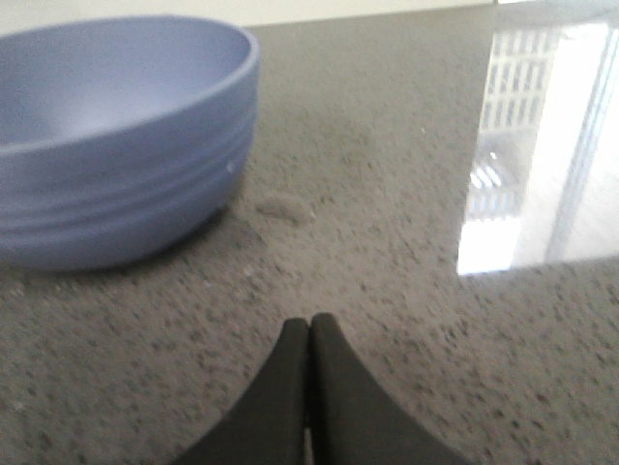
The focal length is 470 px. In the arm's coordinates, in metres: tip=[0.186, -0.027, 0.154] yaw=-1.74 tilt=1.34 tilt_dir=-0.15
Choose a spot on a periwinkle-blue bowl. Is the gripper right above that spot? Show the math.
Periwinkle-blue bowl: at (116, 136)
Going straight down, the gripper lands at: (327, 435)
Error right in the picture: about -0.053 m
Error up in the picture: about 0.049 m
Picture right, in the arm's axes = (cos(yaw), sin(yaw)) = (cos(-1.74), sin(-1.74)) = (-0.168, -0.986)
Picture up, in the arm's axes = (-sin(yaw), cos(yaw)) = (0.986, -0.168)
Move = error right * picture right + error up * picture up = -0.053 * (-0.168, -0.986) + 0.049 * (0.986, -0.168) = (0.057, 0.044) m
Target = tip + move = (0.186, -0.027) + (0.057, 0.044) = (0.243, 0.017) m
Distance to move = sqrt(0.057^2 + 0.044^2) = 0.072 m
Lined up (within 0.02 m)? 0.072 >= 0.02, so no
